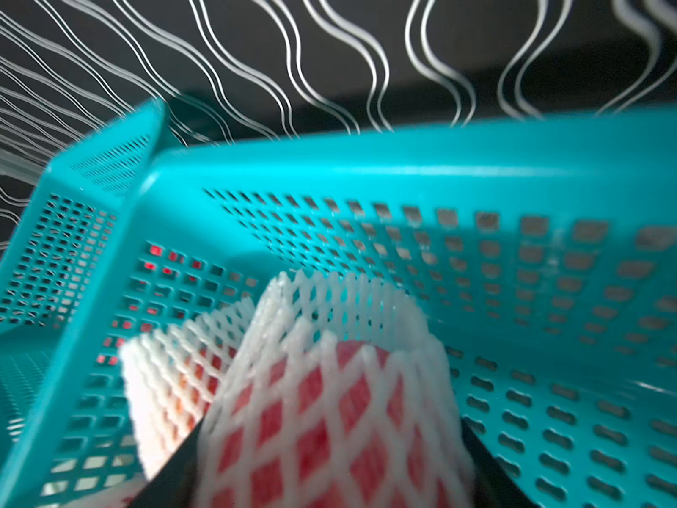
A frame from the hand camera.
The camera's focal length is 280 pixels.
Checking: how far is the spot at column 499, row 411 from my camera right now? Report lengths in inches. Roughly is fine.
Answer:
5 inches
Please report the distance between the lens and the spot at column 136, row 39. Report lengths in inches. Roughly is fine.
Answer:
8 inches
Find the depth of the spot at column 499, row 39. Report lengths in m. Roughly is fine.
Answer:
0.13 meters
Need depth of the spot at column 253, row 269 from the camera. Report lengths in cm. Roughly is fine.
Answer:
21 centimeters
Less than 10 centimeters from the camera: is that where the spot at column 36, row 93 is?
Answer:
nope
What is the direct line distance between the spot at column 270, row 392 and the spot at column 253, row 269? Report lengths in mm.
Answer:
139 millimeters
